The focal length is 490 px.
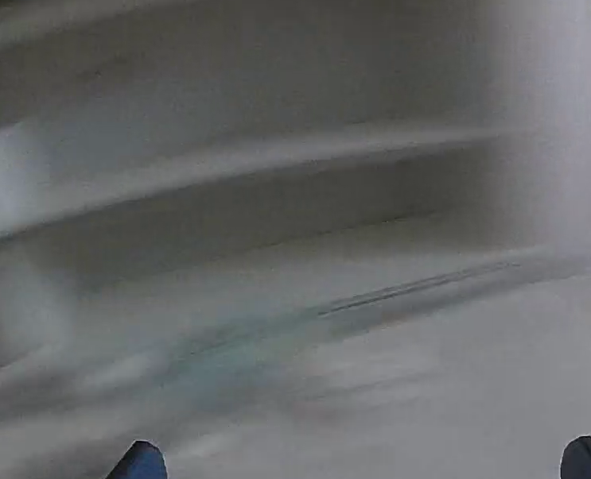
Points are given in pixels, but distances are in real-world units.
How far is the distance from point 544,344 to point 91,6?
50.0cm

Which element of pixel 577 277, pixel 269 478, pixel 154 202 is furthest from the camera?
pixel 154 202

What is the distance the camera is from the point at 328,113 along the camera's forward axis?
51.3 centimetres

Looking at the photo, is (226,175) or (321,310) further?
(226,175)

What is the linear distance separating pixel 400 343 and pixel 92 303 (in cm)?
29.2

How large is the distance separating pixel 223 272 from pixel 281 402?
0.652 feet

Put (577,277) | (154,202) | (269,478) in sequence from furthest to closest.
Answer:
1. (154,202)
2. (577,277)
3. (269,478)

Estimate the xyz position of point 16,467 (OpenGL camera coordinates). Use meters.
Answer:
(-0.185, -0.137, -0.251)

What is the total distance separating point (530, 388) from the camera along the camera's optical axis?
0.256 m

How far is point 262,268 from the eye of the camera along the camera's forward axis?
451 millimetres

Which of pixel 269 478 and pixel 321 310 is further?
pixel 321 310

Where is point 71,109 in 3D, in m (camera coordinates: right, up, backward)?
(-0.230, 0.138, -0.450)

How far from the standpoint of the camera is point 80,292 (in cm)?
46.3

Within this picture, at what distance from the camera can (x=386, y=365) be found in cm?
30.0

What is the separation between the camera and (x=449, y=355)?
11.71 inches

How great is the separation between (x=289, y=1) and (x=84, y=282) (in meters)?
0.359

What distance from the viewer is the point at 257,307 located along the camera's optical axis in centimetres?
38.9

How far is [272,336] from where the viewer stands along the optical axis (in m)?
0.348

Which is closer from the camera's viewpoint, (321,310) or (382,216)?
(321,310)

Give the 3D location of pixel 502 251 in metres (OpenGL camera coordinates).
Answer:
(0.188, -0.008, -0.418)

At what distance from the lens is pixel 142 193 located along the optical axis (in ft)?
1.625

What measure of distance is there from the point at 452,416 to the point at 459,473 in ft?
0.137
